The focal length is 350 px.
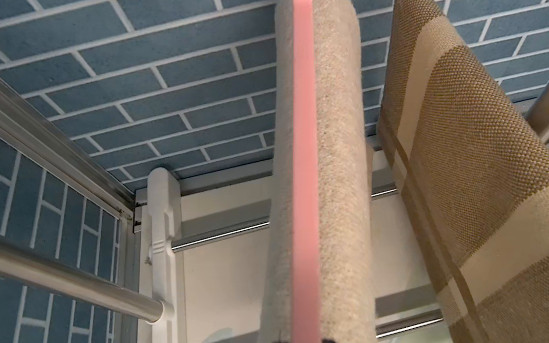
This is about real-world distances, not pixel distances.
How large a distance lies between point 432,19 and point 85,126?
0.430 meters

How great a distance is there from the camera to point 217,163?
1.933 ft

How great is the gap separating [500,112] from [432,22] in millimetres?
77

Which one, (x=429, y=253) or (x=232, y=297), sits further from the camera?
(x=232, y=297)

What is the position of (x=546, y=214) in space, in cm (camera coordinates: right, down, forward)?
(14.9, 2.2, 18.3)

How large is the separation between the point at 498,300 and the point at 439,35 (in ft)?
0.580

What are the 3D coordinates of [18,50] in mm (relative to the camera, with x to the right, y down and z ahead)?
(-250, -114, 365)

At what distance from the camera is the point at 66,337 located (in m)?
0.461

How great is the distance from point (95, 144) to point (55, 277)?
259 mm

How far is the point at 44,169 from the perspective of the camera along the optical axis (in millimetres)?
466

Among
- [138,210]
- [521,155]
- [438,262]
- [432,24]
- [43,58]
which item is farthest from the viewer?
[138,210]

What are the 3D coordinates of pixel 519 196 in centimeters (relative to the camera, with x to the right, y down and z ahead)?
(14.3, 1.3, 19.6)

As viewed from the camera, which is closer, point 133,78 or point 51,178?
point 133,78

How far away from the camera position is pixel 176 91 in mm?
443

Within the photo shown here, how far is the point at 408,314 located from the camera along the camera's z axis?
43.8 cm

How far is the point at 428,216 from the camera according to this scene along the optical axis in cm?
31.1

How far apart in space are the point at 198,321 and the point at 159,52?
316 mm

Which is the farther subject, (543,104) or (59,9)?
(59,9)

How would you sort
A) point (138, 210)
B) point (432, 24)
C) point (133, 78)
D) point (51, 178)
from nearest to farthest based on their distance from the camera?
1. point (432, 24)
2. point (133, 78)
3. point (51, 178)
4. point (138, 210)

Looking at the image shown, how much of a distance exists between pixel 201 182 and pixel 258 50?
0.846 feet

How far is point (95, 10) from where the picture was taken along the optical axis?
33.9 cm

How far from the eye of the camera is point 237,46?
1.295 feet

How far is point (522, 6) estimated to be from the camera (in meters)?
0.382
